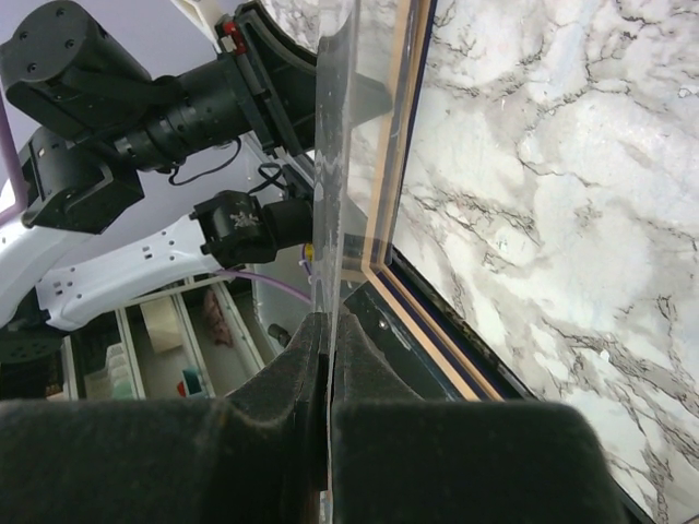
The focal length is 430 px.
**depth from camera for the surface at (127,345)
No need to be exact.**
I'd say 100 inches.

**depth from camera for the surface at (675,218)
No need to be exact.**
I'd say 8 inches.

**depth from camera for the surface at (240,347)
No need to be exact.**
I'd say 113 inches.

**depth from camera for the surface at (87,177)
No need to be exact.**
I'd say 13 inches.

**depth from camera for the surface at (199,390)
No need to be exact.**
I'd say 92 inches.

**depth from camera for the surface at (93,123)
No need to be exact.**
I'd say 11 inches.

